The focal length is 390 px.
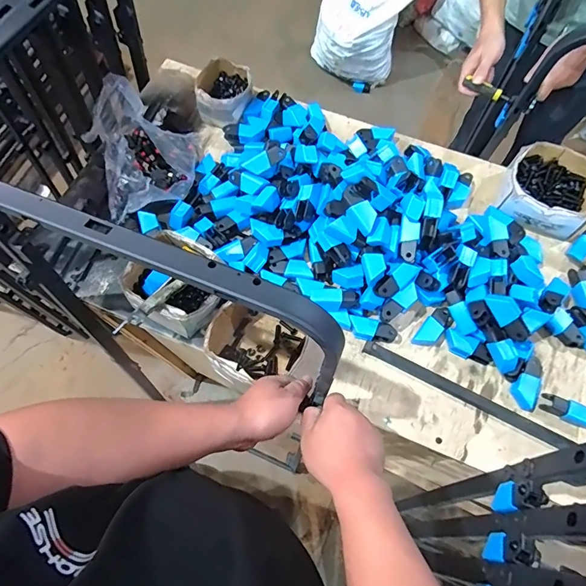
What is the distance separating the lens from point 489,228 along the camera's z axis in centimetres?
73.6

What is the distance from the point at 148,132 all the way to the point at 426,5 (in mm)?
2203

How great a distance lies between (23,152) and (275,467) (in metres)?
1.566

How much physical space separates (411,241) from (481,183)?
0.978ft

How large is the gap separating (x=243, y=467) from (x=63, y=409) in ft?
3.317

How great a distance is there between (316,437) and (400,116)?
6.357 ft

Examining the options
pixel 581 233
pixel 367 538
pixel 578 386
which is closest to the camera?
pixel 367 538

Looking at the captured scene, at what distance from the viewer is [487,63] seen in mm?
751

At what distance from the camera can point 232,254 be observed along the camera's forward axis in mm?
749

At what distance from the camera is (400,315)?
0.709 m

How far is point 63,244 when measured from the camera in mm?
758

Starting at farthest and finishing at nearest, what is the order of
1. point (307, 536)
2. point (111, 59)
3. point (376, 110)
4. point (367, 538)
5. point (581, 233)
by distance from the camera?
point (376, 110)
point (307, 536)
point (111, 59)
point (581, 233)
point (367, 538)

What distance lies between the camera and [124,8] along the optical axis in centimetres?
76.0

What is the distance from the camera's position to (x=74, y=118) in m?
1.070

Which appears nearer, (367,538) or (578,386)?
(367,538)

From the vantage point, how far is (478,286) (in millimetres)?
667

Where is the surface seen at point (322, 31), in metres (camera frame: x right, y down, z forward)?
(0.136, -1.213, 1.829)

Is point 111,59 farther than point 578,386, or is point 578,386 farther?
point 111,59

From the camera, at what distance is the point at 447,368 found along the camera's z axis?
0.676 meters

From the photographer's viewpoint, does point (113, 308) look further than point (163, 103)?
No

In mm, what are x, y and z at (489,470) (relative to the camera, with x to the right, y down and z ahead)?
(300, 271, 603)

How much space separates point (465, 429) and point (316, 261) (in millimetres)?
374

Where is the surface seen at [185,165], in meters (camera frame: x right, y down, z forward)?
(-0.210, -0.249, 0.774)
